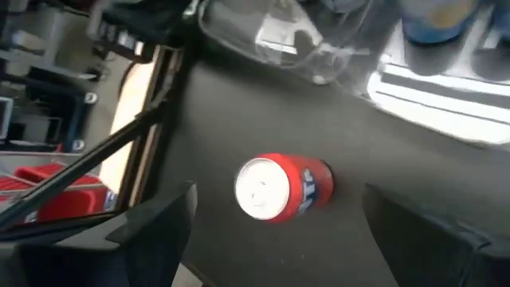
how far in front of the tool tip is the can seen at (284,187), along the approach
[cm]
Around 9.9 centimeters to go.

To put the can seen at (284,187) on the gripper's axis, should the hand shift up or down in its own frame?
You'd move down.

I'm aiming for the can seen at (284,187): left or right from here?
Right, as far as I can tell.

